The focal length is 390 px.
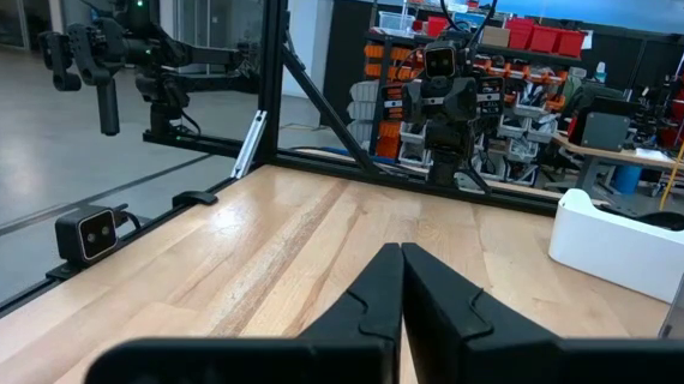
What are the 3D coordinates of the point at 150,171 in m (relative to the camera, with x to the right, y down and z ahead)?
(-1.461, -0.161, 3.038)

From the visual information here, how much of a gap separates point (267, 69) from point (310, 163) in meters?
0.195

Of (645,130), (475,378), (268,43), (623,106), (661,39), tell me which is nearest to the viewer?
(475,378)

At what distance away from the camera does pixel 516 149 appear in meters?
2.210

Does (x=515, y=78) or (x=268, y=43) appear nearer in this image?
(x=268, y=43)

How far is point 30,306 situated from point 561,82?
2.388 m

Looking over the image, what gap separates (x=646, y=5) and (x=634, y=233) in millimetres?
4480

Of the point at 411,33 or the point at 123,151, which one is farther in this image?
the point at 123,151

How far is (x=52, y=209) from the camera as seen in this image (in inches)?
90.30

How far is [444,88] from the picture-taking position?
0.562m

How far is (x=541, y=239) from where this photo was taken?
59.2 centimetres

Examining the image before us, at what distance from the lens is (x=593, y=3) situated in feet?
12.299

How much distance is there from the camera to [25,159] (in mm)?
2919

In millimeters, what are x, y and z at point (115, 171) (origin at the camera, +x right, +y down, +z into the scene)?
(-1670, -156, 2943)

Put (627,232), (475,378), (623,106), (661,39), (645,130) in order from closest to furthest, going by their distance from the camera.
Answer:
(475,378), (627,232), (623,106), (645,130), (661,39)

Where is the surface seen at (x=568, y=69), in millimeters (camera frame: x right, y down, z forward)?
(1263, -687, 2097)

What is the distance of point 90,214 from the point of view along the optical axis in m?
0.389

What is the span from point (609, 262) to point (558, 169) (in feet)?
10.333

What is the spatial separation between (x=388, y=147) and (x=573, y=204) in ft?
7.550

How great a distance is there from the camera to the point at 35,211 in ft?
7.359

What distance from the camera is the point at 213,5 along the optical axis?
4.654 metres

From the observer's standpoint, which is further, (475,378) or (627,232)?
(627,232)

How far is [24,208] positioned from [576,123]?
312.0cm
